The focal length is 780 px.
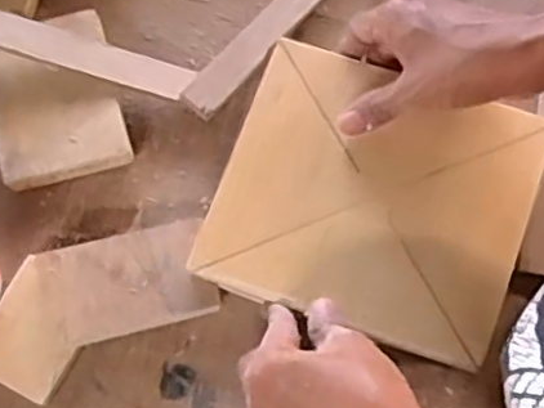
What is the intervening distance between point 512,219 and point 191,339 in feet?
0.63

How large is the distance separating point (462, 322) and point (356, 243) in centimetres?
6.9

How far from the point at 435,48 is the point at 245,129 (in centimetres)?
12.5

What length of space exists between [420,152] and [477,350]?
111mm

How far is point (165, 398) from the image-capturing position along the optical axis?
0.43 meters

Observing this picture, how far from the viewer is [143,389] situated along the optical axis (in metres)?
0.43

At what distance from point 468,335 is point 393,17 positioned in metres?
0.17

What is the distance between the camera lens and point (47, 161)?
0.46 m

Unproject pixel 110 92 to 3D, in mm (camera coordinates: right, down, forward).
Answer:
(-97, -67, 471)

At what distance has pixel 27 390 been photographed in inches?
16.86

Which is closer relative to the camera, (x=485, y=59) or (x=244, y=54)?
(x=485, y=59)

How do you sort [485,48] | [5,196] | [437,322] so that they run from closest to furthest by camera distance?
[485,48] → [437,322] → [5,196]

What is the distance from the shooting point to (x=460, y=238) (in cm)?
42.6

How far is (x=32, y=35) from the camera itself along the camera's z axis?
464 mm

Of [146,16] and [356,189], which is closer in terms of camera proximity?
[356,189]

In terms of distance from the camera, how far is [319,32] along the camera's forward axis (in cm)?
49.6

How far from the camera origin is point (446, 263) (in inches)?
16.57

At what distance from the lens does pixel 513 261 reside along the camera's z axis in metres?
0.43

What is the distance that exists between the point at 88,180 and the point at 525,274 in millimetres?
261

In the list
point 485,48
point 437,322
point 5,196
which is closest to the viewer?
point 485,48

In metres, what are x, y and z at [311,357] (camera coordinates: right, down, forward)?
(0.018, 0.070, 0.356)

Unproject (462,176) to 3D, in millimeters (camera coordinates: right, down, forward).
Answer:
(105, -15, 432)

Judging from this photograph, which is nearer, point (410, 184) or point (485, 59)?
point (485, 59)
